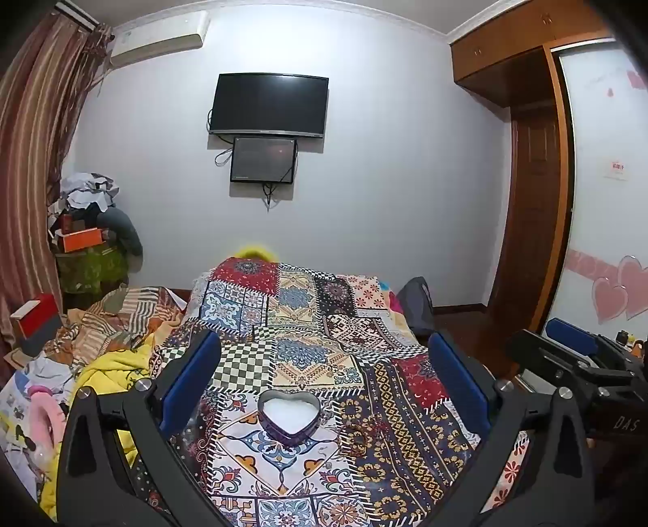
How far does the camera sit from the point at <167, 75>?
Answer: The camera is 3.7 feet from the point at <167, 75>.
Depth check: is the point at <399, 399> in front of the point at <126, 182> from the camera's point of view? True or false?
Answer: True
What is the direct line distance between the point at <399, 399> and the point at <126, 182>?
Answer: Estimated: 6.5 feet.
If I'm looking through this camera, how far away is the point at <241, 141>?
Answer: The depth is 4.4 feet.
